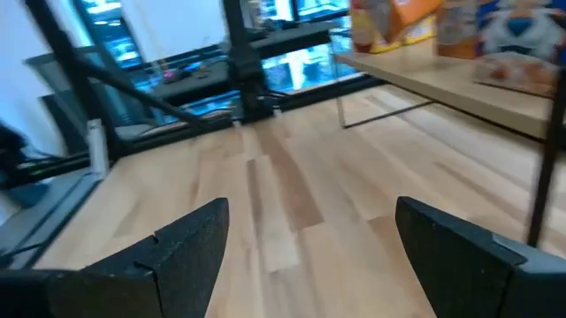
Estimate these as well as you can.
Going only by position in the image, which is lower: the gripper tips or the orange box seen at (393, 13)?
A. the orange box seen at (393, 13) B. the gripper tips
B. the gripper tips
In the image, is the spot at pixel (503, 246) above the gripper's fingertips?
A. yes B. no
B. no
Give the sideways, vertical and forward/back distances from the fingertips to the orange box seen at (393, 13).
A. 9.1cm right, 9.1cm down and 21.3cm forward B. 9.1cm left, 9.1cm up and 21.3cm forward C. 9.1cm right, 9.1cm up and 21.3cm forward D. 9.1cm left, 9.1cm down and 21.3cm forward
C. 9.1cm right, 9.1cm up and 21.3cm forward
